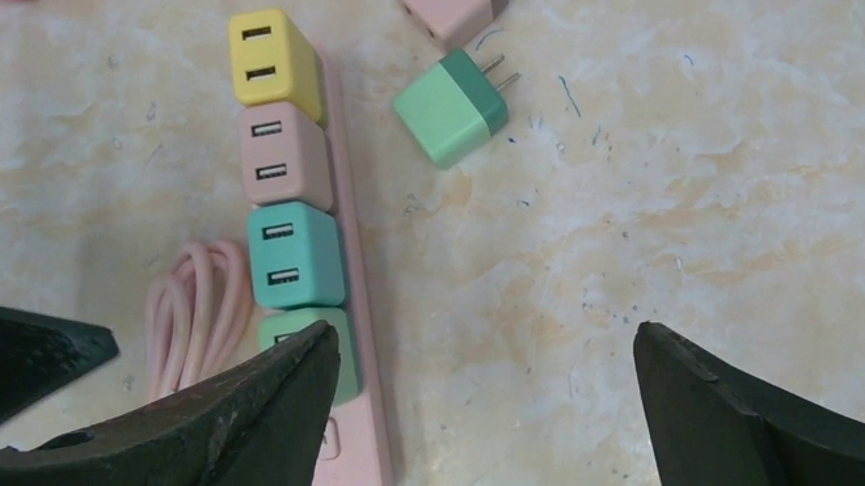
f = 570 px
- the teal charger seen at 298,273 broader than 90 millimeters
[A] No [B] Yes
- [A]
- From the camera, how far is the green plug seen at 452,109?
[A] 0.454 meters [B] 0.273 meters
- [B]
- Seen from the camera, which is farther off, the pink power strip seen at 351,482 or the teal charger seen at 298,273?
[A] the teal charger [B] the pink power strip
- [B]
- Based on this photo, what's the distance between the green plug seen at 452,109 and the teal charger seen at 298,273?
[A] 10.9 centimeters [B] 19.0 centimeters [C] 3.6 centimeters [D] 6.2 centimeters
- [A]
